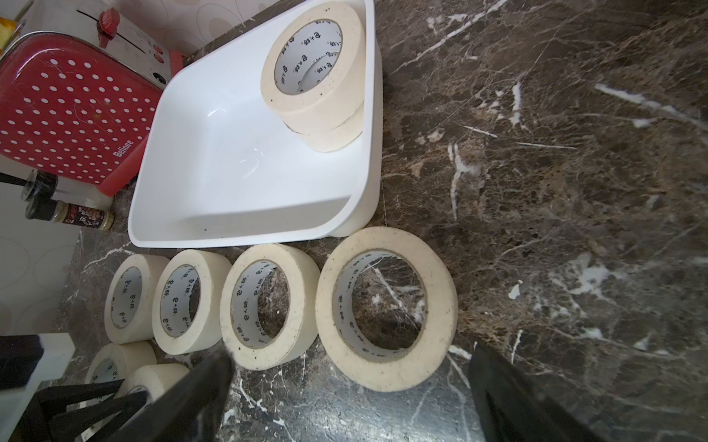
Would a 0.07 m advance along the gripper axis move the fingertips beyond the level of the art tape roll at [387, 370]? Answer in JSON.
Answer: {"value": true}
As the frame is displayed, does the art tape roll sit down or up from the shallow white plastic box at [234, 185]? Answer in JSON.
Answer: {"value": "down"}
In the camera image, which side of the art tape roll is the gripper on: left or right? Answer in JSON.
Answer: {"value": "left"}
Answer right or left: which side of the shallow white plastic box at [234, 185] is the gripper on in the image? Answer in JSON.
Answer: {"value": "right"}
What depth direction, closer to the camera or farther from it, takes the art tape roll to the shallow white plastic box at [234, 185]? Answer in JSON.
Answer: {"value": "farther"}
